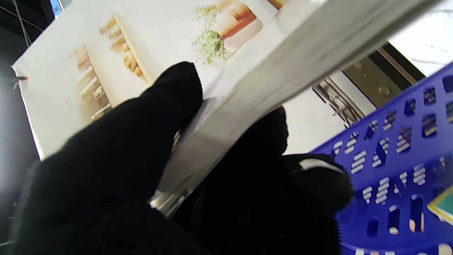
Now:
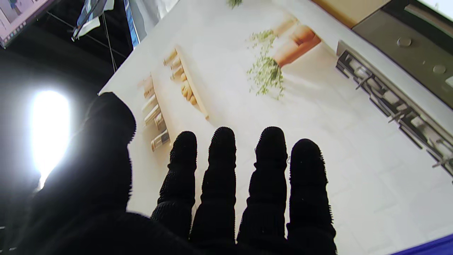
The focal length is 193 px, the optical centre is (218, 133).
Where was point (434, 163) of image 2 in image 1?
[334, 112]
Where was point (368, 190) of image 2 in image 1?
[292, 137]
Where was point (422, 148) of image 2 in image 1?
[326, 102]
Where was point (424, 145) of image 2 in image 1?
[327, 100]
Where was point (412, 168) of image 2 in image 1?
[320, 118]
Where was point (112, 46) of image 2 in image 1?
[22, 15]
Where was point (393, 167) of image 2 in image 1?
[308, 118]
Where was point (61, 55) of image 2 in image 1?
out of view
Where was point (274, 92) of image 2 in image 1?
[218, 63]
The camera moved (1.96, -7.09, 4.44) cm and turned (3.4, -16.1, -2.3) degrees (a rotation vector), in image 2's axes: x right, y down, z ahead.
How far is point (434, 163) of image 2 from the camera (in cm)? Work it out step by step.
In image 1: (334, 112)
Lens distortion: too large to triangulate
Estimated depth ≈ 36.9 cm
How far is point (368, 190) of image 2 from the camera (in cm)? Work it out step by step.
In image 1: (292, 137)
Lens distortion: small
Without the rotation = (292, 137) rotated by (-3.4, 16.1, 2.3) degrees = (364, 155)
Shift in y = 155 − 190 = -35 px
Pixels from centre = 155 − 133 = 22 px
Depth = (focal length × move down − pixels from centre × move ahead) ÷ shift = (193 × (-7.09) − 22 × 4.44) ÷ (-35) = (-1368.37 − 97.68) ÷ (-35) = -1466.05 ÷ (-35) = 41.9 cm
